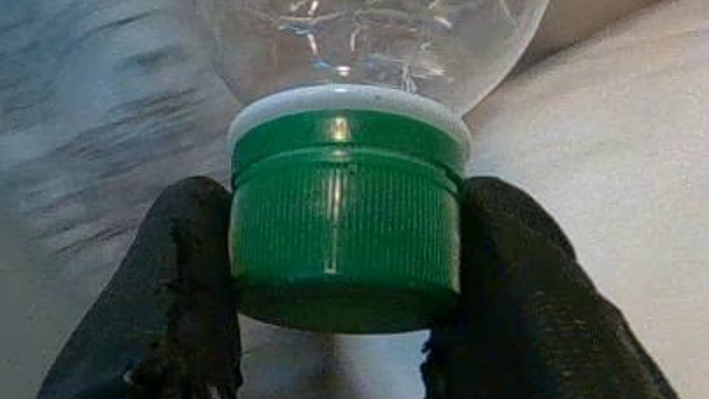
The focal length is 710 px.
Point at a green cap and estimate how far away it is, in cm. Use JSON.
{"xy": [345, 212], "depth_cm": 7.5}
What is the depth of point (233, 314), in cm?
7.8
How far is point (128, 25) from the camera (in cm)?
24.4
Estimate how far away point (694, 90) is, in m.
0.27
